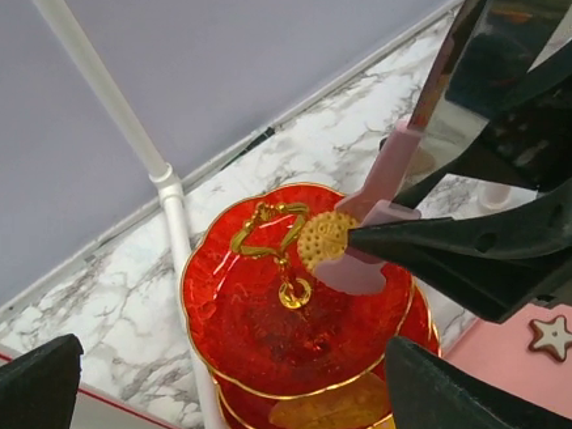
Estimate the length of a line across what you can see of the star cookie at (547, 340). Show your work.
Real span: about 4.4 cm
Opposite edges: (537, 351), (566, 320)
Span in pixels = sqrt((566 - 537)^2 + (351 - 320)^2) = 42 px
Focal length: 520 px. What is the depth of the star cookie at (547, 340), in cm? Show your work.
Distance from the camera = focal length * real span / span in pixels = 520 * 4.4 / 42 = 54.5 cm
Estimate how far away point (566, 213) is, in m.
0.159
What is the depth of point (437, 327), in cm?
56.1
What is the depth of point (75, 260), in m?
0.725
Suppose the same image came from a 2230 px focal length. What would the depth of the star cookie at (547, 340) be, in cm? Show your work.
Distance from the camera = focal length * real span / span in pixels = 2230 * 4.4 / 42 = 233.6 cm
